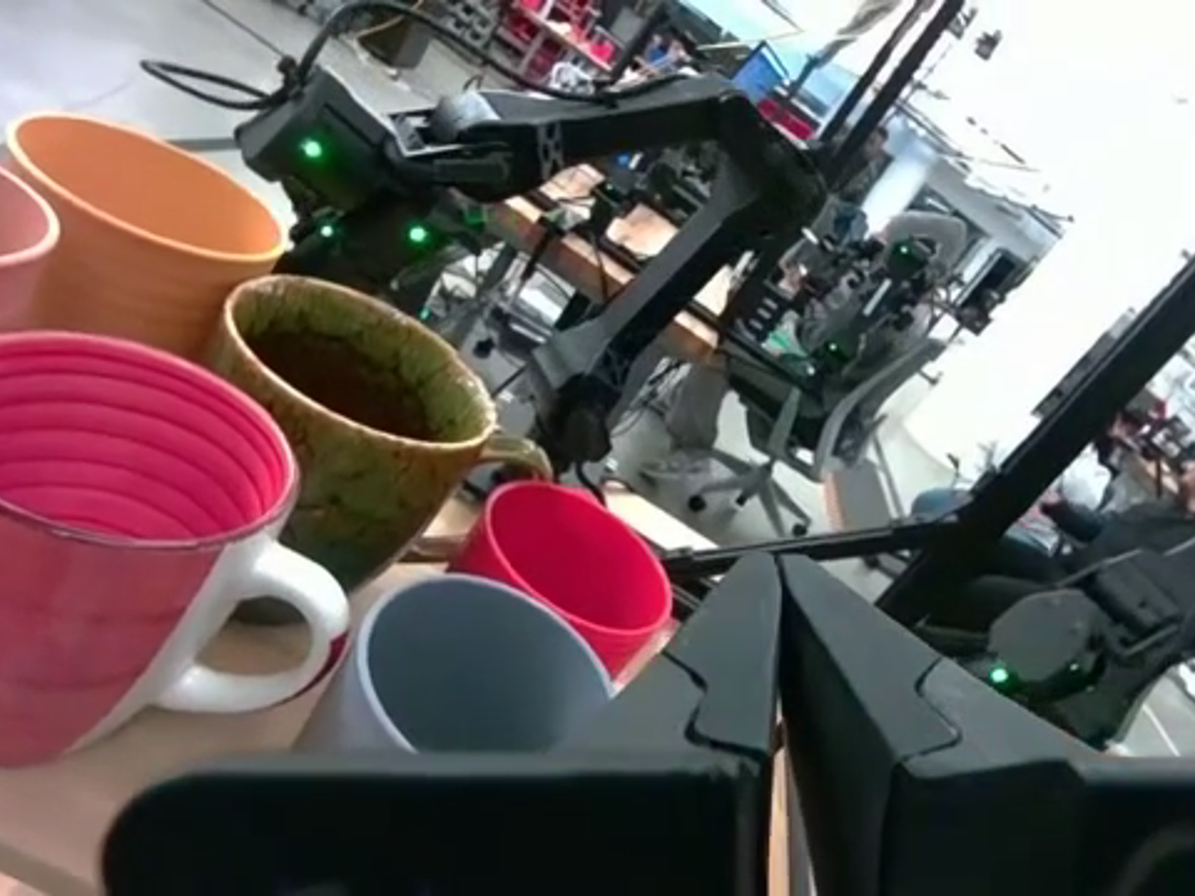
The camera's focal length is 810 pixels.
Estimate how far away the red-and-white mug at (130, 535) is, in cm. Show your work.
True size ≈ 10.8 cm
Endpoints: (130, 344), (130, 715)
Apparent size = 715 - 344 = 371 px
Distance from the camera = focal length * true size / apparent size = 810 * 10.8 / 371 = 23.6 cm
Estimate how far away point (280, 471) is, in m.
0.239
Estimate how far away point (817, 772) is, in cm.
8.1
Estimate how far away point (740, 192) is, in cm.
60.9
